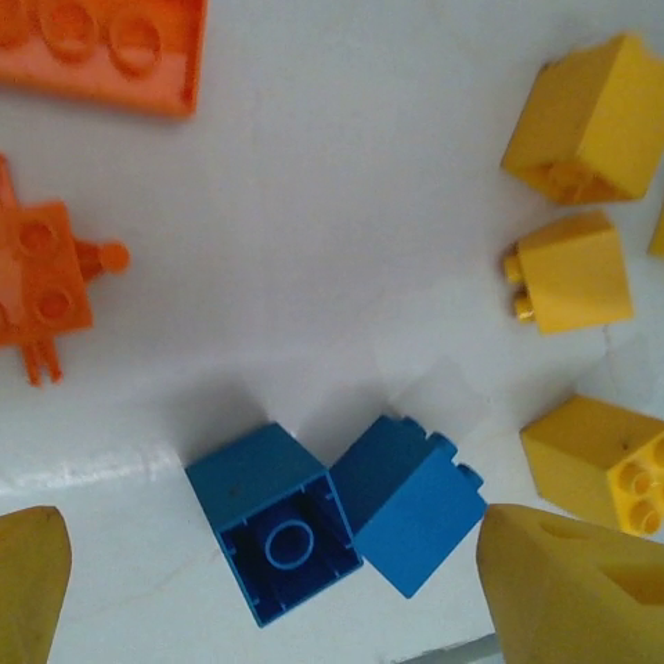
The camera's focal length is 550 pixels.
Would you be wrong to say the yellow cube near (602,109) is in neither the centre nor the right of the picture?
yes

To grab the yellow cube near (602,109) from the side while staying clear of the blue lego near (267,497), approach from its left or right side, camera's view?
right

